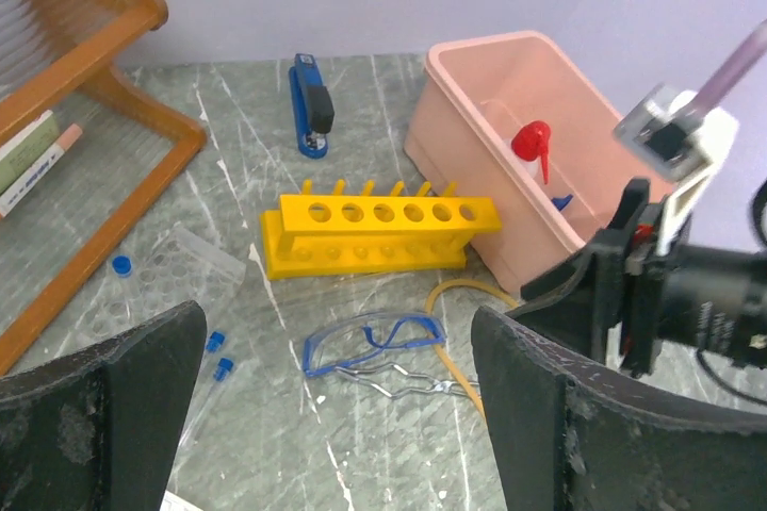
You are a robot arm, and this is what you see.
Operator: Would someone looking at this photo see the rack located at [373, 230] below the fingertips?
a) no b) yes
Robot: a
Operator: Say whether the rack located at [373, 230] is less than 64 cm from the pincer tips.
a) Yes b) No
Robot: a
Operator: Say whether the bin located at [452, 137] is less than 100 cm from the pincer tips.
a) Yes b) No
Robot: a
